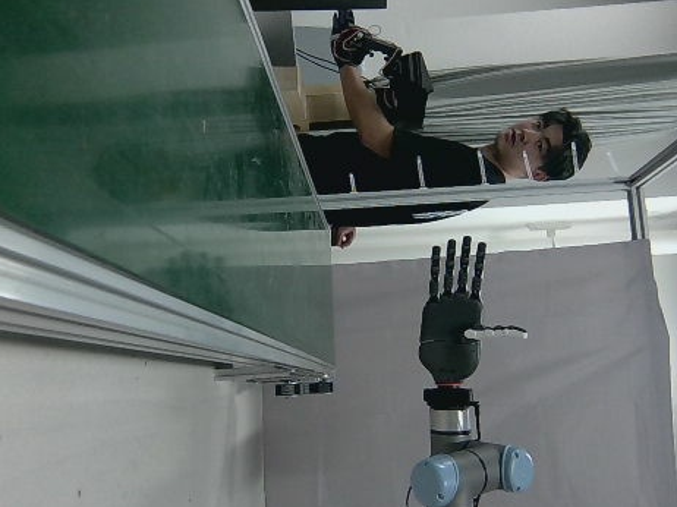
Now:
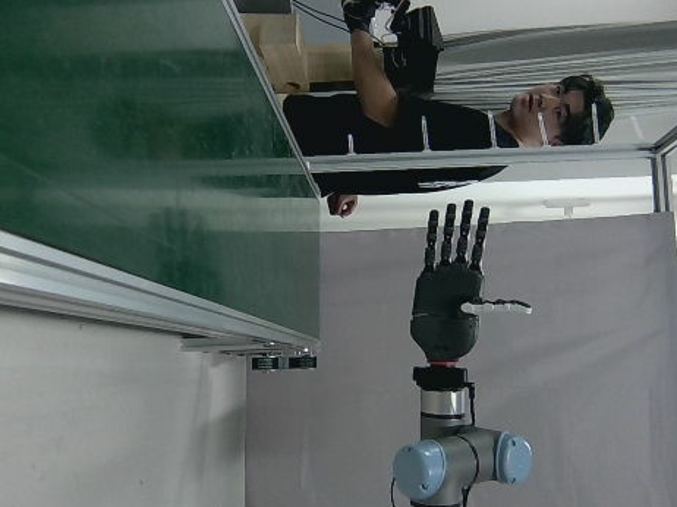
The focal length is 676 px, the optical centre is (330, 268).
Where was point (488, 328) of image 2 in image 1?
[488, 351]
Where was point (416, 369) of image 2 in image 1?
[426, 391]
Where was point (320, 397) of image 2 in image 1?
[332, 420]
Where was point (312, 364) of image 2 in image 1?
[329, 389]
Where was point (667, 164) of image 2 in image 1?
[642, 195]
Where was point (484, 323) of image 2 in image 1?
[484, 347]
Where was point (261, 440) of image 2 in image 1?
[278, 461]
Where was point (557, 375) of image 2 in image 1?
[551, 392]
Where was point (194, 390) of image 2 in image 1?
[224, 416]
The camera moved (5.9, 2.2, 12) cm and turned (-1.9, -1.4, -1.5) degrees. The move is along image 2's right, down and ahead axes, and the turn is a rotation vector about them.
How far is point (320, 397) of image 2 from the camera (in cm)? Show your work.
Same point in image 1: (332, 420)
Lens distortion: small
Without the rotation = (332, 420) rotated by (1.9, 1.4, 1.5) degrees = (345, 397)
Shift in x = 345 − 320 = 25 px
Pixels from centre = 345 − 330 = 15 px
Depth = (focal length × move right − pixels from centre × move ahead) ÷ shift = (676 × 5.9 − 15 × 12) ÷ 25 = (3988.4 − 180) ÷ 25 = 3808.4 ÷ 25 = 152.3 cm
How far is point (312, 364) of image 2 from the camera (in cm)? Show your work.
Same point in image 1: (329, 389)
Lens distortion: small
Without the rotation = (329, 389) rotated by (1.9, 1.4, 1.5) degrees = (343, 366)
Shift in x = 343 − 312 = 31 px
Pixels from centre = 343 − 330 = 13 px
Depth = (focal length × move right − pixels from centre × move ahead) ÷ shift = (676 × 5.9 − 13 × 12) ÷ 31 = (3988.4 − 156) ÷ 31 = 3832.4 ÷ 31 = 123.6 cm
